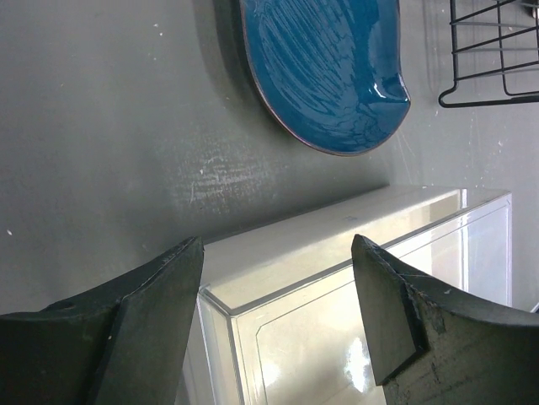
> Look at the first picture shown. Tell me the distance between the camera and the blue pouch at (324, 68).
Roughly 247 mm.
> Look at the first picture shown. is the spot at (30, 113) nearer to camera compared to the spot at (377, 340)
No.
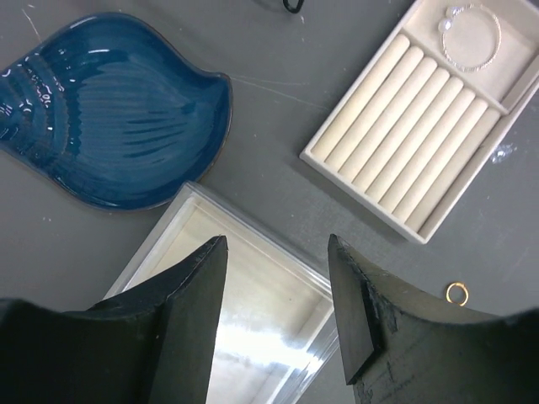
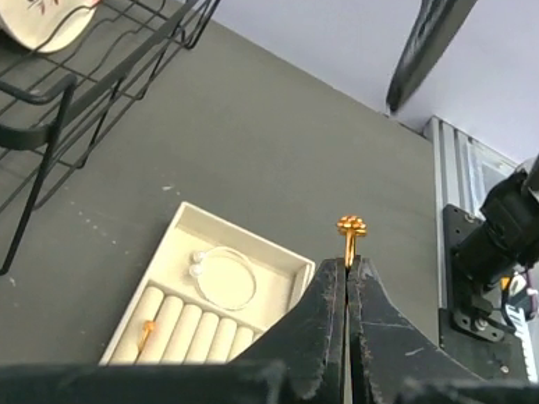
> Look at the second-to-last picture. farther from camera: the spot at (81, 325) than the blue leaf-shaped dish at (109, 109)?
No.
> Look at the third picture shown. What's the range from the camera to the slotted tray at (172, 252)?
Roughly 475 mm from the viewpoint.
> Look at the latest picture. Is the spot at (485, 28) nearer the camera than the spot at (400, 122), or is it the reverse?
The spot at (485, 28) is nearer the lens.
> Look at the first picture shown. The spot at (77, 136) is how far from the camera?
Maybe 172 mm.
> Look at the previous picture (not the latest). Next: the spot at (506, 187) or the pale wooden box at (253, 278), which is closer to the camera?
The pale wooden box at (253, 278) is in front.
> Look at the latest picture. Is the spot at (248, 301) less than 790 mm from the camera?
Yes.
